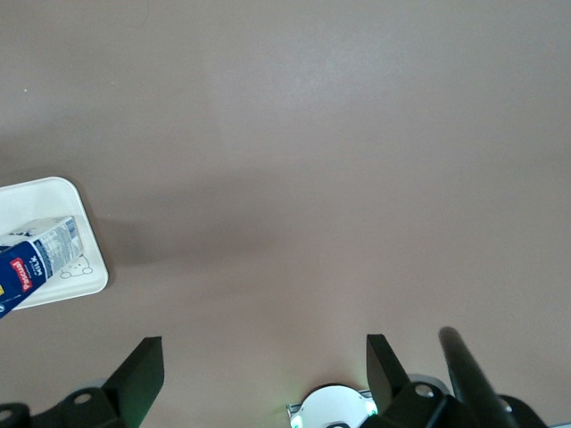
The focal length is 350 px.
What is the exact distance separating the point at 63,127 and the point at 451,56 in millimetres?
647

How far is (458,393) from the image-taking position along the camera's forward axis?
0.348 feet

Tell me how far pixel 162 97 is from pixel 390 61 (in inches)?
14.73

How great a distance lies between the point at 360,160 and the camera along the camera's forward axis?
1.968 ft

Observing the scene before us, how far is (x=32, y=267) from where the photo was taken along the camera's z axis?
0.483 metres

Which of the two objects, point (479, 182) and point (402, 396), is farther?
point (479, 182)

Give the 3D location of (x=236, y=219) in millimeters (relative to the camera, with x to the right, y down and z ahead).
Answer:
(-91, 8, 617)

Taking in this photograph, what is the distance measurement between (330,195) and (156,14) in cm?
39.9

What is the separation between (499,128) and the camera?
23.46 inches

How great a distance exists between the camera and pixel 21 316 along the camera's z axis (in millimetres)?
647

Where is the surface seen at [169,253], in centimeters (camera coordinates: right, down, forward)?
(-21.4, 7.0, 62.8)

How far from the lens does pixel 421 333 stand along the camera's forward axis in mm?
699

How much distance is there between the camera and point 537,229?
650 mm

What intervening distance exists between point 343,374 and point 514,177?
0.507 metres

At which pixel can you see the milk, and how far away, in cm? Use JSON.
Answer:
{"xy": [31, 259], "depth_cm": 48.3}

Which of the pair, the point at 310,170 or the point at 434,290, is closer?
the point at 310,170

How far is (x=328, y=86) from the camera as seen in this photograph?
565 mm

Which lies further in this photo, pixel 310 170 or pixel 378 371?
pixel 310 170
